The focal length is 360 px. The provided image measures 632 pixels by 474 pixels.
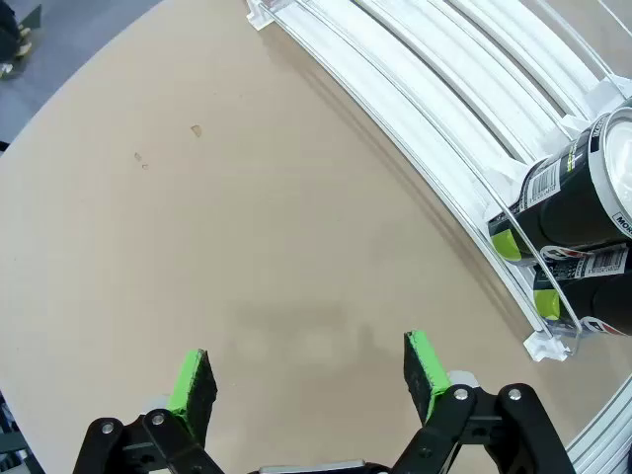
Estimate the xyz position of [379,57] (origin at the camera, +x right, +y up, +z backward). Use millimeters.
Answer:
(53, 150, -263)

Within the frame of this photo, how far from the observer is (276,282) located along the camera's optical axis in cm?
25.4

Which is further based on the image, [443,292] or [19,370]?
[19,370]

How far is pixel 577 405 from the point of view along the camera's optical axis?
0.215m

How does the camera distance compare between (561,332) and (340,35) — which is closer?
(561,332)

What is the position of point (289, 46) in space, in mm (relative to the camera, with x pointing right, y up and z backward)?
(-21, 169, -280)

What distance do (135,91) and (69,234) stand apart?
14.8 centimetres

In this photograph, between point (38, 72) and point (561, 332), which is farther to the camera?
point (38, 72)

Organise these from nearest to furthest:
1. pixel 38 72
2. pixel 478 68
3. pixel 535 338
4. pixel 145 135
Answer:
pixel 535 338 < pixel 478 68 < pixel 145 135 < pixel 38 72

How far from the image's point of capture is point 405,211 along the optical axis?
251mm

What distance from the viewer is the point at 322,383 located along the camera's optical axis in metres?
0.241

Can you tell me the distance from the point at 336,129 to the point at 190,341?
196 mm

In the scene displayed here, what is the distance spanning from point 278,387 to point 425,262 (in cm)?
13.8

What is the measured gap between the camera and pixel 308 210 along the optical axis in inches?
10.16

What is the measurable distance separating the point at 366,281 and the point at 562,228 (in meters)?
0.139

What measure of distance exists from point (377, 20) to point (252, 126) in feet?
0.489

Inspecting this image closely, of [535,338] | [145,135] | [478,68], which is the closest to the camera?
[535,338]

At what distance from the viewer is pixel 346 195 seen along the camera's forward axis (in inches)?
10.11

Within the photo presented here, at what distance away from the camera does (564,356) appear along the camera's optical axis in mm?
190

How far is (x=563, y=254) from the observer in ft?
0.509

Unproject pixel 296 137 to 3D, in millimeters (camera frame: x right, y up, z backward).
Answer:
(-13, 79, -267)

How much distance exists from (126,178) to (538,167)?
30.4 centimetres

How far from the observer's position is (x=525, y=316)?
23.1 centimetres
